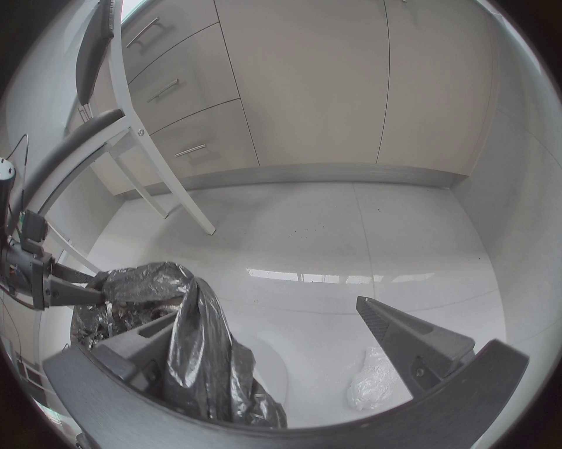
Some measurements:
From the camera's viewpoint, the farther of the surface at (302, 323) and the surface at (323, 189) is the surface at (323, 189).
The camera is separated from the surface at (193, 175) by 56.2 cm.
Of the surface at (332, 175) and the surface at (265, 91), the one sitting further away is the surface at (332, 175).
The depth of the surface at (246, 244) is 43.4 cm.
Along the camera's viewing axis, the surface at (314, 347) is 24.4 cm out.
